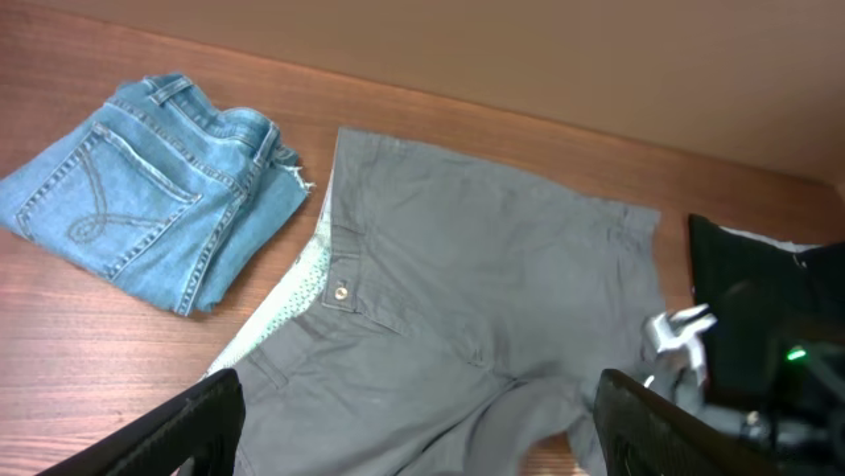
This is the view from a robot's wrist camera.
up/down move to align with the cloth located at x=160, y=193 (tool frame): 79 mm down.
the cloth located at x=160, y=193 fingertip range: 443 mm.
